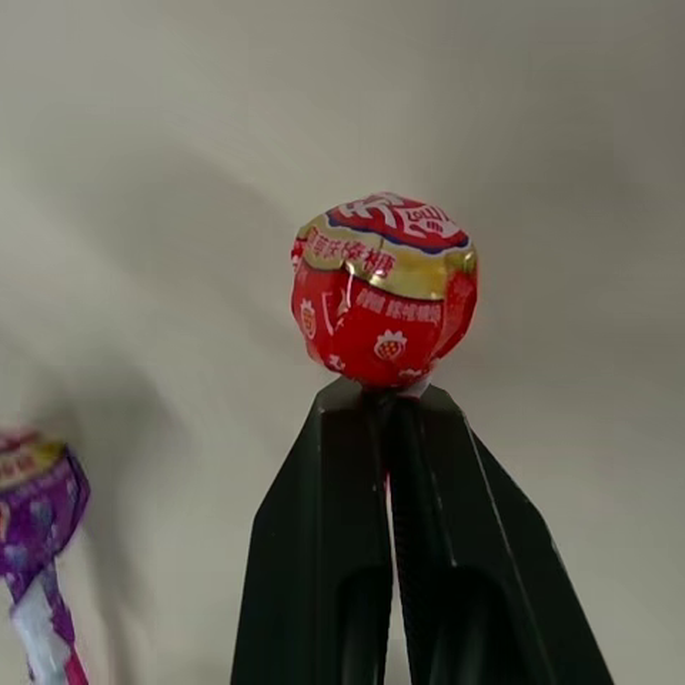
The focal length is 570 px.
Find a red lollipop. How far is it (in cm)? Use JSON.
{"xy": [386, 291], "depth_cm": 7.6}
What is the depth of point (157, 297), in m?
0.120
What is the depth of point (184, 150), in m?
0.114
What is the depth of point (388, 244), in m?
0.079
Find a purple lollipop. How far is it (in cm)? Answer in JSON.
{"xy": [4, 501], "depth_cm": 12.0}
